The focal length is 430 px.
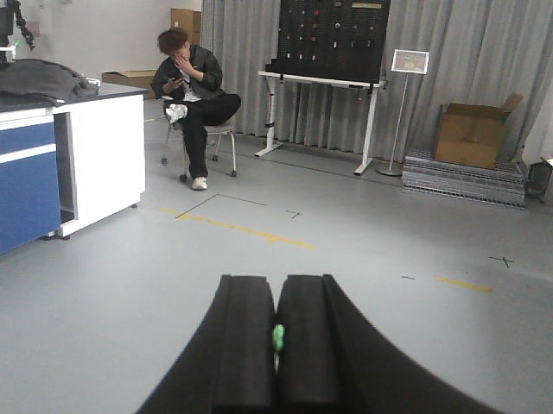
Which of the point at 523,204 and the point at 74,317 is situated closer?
the point at 74,317

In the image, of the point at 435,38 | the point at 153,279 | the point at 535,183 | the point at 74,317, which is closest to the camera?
the point at 74,317

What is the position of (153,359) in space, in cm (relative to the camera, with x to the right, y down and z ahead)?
(-43.6, 59.6, 154.5)

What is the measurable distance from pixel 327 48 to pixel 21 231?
2.80 meters

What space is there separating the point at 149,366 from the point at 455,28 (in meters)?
3.90

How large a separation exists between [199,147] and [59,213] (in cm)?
121.8

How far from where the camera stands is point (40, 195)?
212.8cm

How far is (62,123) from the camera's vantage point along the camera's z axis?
7.233 ft

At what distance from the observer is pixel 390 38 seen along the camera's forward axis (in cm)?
414.9

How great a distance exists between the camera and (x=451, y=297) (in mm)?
2088

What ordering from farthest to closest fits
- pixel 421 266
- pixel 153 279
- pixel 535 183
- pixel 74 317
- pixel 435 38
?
pixel 435 38, pixel 535 183, pixel 421 266, pixel 153 279, pixel 74 317

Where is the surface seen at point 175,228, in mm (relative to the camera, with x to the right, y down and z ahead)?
(-601, 211, 2590)

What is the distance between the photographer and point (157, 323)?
5.690ft

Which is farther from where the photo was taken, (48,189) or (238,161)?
(238,161)

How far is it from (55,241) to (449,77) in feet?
12.00

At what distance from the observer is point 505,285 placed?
224.1 centimetres

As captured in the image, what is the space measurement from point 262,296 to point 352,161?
4.35 m

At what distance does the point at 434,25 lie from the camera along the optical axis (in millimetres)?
4003

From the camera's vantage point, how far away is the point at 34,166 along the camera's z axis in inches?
80.95

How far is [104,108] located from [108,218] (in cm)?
69.9

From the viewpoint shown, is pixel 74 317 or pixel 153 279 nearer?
pixel 74 317

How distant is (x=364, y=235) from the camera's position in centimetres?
268.4

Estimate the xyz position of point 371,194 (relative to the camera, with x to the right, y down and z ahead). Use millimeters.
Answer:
(771, 9, 3447)
